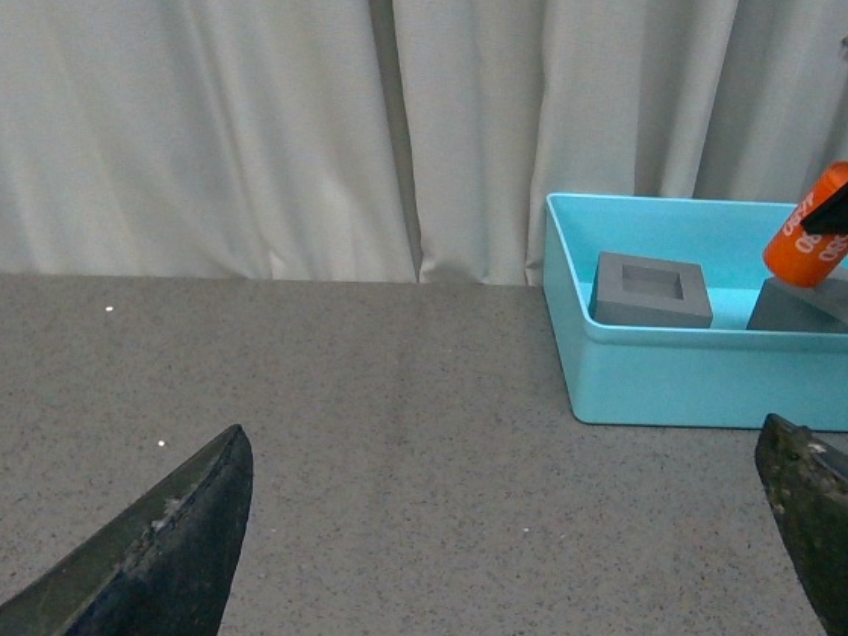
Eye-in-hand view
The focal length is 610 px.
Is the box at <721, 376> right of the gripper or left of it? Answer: Right
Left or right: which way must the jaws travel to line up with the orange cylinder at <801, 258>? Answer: Right
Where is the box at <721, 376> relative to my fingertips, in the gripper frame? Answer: 0.202 m to the right, 0.190 m down and 0.295 m forward
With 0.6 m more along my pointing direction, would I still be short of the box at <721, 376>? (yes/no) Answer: No
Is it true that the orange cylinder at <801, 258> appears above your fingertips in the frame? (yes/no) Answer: Yes
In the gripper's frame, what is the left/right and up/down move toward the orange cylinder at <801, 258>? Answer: 0.264 m to the right and 0.113 m down
